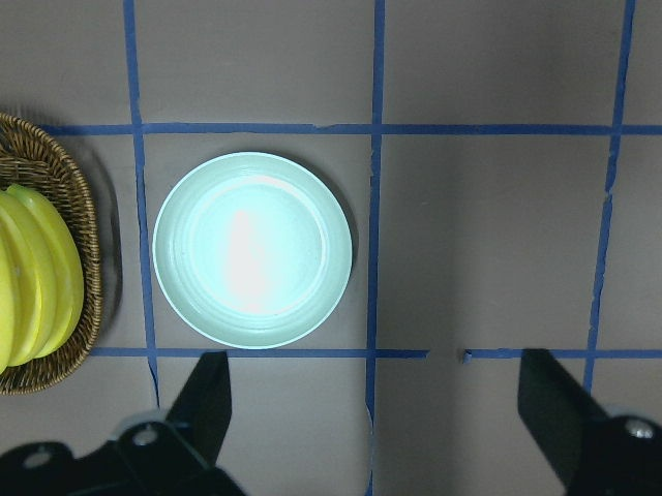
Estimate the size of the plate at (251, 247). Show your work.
True span ≈ 19.8 cm
Opposite edges: (152, 250), (351, 250)
Apparent span = 351 - 152 = 199 px
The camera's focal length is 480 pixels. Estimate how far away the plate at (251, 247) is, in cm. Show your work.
Depth = focal length * true span / apparent span = 480 * 19.8 / 199 = 47.8 cm
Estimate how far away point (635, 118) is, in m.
0.478
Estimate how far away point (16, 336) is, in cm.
41.7
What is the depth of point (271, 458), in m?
0.549
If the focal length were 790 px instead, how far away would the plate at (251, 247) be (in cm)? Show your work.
Depth = focal length * true span / apparent span = 790 * 19.8 / 199 = 78.6 cm
